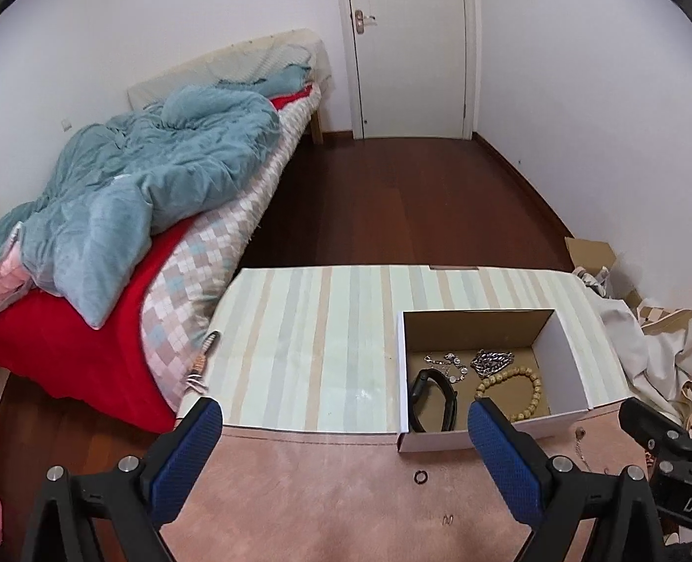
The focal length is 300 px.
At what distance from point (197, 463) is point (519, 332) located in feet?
1.08

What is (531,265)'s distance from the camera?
3.489 ft

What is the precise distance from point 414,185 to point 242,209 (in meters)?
1.16

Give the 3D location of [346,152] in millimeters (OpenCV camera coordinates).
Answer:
(3, -898, 1977)

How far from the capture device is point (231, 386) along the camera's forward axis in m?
0.32

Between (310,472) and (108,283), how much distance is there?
1.214 ft

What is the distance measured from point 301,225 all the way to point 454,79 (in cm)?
165.3

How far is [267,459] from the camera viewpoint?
25.6 cm

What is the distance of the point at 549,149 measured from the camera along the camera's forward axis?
1140 millimetres

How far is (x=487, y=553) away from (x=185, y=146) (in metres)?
1.02

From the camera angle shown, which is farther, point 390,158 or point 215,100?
point 390,158

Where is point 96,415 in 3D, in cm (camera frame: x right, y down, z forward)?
(-88.6, 44.3, 71.4)

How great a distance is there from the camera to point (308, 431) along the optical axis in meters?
0.28

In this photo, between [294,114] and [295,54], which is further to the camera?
[295,54]

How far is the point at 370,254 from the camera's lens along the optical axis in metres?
1.15

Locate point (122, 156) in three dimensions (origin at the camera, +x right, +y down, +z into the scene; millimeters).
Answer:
(-888, -529, 897)

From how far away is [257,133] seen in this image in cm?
77.3

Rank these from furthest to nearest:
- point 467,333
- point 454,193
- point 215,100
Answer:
point 454,193 → point 215,100 → point 467,333

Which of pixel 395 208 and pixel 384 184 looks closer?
pixel 395 208

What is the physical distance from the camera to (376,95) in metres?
1.93

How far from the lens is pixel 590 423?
23.3cm

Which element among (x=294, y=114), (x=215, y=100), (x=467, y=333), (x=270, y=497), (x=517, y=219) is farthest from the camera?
(x=517, y=219)

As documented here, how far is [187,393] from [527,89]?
1.86 meters
